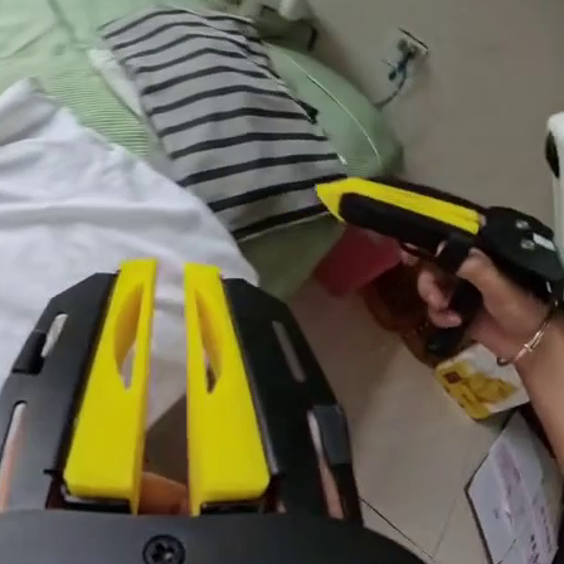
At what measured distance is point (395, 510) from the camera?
2.891ft

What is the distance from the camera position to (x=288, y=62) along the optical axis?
682 millimetres

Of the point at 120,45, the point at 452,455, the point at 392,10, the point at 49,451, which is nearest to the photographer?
the point at 49,451

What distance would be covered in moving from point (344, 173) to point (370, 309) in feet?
2.47

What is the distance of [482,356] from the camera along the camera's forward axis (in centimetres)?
107.6

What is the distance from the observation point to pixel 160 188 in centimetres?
34.1

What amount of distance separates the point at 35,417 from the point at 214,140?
1.177 ft

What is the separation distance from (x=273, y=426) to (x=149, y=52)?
47.8cm

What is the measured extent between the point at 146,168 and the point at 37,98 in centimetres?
18.6

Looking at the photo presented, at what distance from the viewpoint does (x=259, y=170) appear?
386 mm

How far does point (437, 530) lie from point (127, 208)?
1.22m

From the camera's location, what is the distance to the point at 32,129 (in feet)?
1.02

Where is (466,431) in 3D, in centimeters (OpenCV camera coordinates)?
(70.5, 52.2, 118.3)

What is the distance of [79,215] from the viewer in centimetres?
29.0

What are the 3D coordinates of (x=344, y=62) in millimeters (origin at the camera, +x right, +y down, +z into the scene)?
(210, -606, 903)

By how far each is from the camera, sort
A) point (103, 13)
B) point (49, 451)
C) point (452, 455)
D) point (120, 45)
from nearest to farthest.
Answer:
point (49, 451) < point (120, 45) < point (103, 13) < point (452, 455)

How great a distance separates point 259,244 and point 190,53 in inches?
10.40

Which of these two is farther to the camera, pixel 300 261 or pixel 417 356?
pixel 417 356

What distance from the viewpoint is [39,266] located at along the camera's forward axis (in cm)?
24.9

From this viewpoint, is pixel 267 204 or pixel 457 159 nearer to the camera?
pixel 267 204

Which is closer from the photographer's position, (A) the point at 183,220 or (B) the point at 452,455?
(A) the point at 183,220

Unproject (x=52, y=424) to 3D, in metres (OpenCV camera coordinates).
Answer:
(-0.046, 0.031, 0.059)

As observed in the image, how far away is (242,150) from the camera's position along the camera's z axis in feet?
1.25
